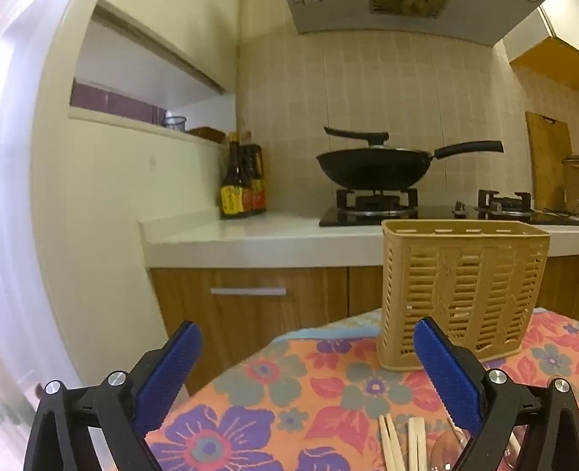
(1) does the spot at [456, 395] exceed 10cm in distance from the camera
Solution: no
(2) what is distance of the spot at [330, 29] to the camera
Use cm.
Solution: 85.2cm
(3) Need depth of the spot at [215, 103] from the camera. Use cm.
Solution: 97.4cm
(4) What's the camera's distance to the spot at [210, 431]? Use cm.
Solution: 17.2cm
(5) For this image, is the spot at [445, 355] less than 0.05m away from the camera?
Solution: no
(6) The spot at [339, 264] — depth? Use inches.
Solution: 16.1in
